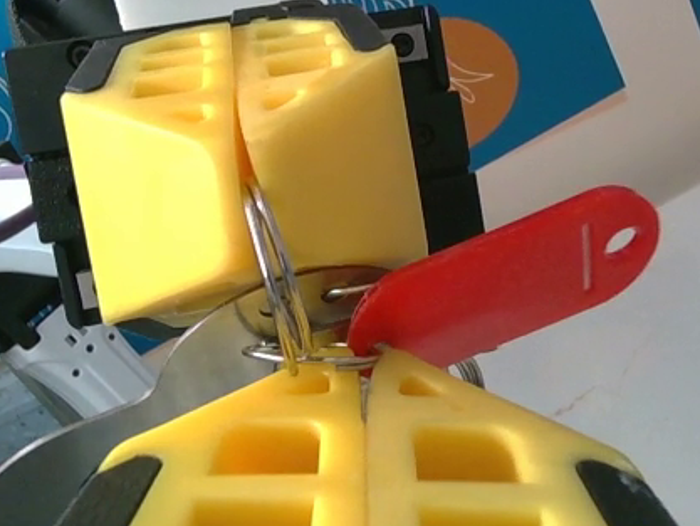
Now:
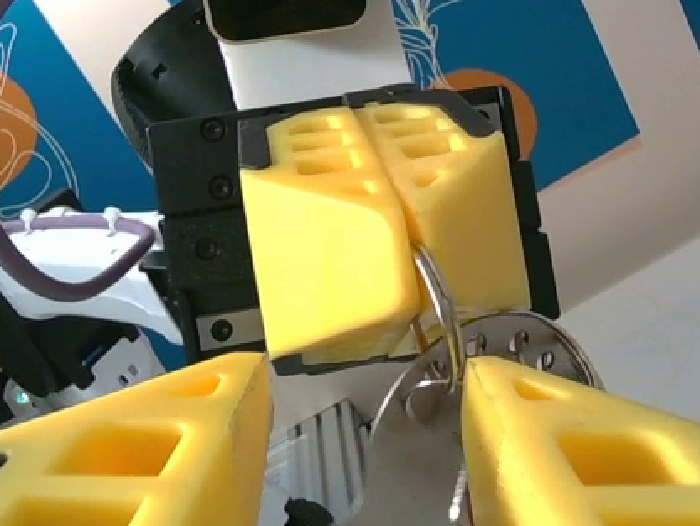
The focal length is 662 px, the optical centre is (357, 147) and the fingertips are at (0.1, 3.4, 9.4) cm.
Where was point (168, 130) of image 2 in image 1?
[28, 55]
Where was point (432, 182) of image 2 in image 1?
[284, 104]
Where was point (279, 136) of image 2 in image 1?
[130, 56]
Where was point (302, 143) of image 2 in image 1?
[154, 63]
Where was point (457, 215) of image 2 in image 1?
[310, 146]
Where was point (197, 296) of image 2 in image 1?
[75, 248]
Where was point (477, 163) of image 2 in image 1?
[349, 81]
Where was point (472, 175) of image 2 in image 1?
[339, 95]
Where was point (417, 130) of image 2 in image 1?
[296, 46]
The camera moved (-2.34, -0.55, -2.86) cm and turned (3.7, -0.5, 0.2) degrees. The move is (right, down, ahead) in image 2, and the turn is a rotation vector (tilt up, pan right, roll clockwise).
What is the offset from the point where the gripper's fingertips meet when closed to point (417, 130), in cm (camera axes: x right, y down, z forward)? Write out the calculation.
Match in image 1: (296, 46)
Lens distortion: small
With the camera's turn undone = (296, 46) rotated by (-3.7, 0.5, -0.2) degrees = (302, 90)
Parallax in x = 302 - 417 = -115 px
Pixels from centre = 302 - 357 = -55 px
Depth = (focal length · move right - pixels from centre · move ahead) / parallax = (662 · (-2.34) - (-55) · (-2.86)) / (-115) = (-1549.08 - 157.3) / (-115) = -1706.38 / (-115) = 14.8 cm
Right of the camera = (x - centre x) · depth / focal length = (417 - 357) · 14.8 / 662 = 1.3 cm
Down from the camera = (y - centre y) · depth / focal length = (130 - 147) · 14.8 / 662 = -0.4 cm
From the fingertips = (right, down, depth) - fingertips = (1.3, -0.4, 14.8) - (0.1, 3.4, 9.4) = (1.2, -3.8, 5.4) cm
Would closing now pinch that exact spot? no
